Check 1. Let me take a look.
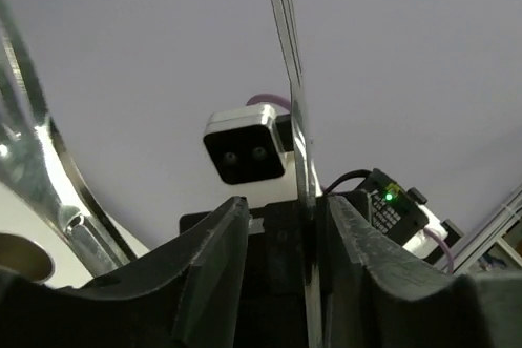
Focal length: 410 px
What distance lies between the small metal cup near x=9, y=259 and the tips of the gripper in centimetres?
about 41.9 cm
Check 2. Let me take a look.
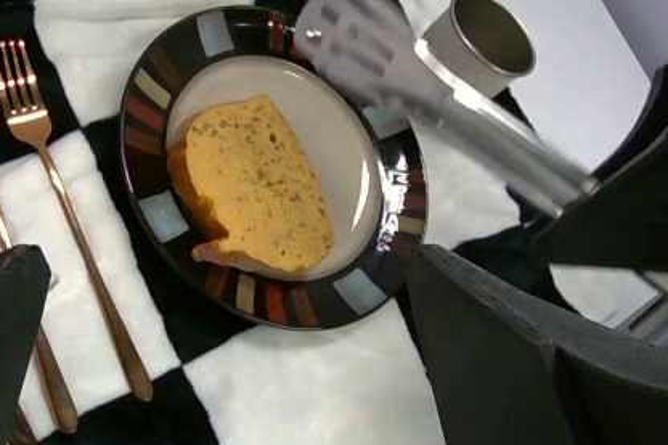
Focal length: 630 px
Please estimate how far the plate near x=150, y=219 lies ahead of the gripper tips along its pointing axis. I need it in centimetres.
about 12.3 cm
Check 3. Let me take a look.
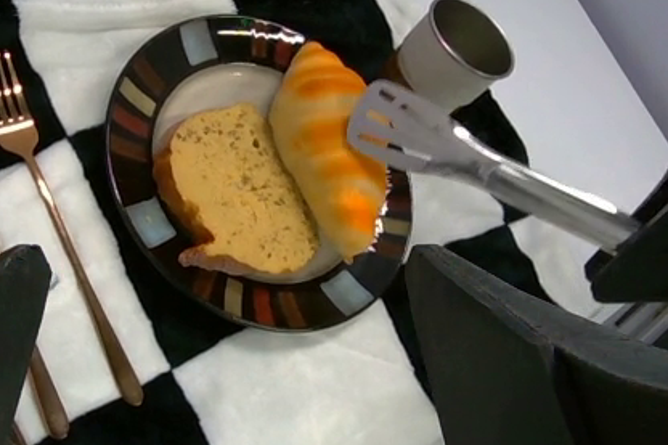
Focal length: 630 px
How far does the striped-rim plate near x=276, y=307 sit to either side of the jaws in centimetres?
right 2.3 cm
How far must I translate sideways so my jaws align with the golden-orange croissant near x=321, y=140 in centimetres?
right 5.2 cm
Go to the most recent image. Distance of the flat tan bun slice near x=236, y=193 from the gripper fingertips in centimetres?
about 22.5 cm
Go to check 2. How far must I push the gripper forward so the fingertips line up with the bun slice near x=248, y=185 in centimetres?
about 15.2 cm
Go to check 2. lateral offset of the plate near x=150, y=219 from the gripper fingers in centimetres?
left 4.8 cm
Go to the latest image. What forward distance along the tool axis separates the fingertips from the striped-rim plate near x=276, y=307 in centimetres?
about 9.9 cm
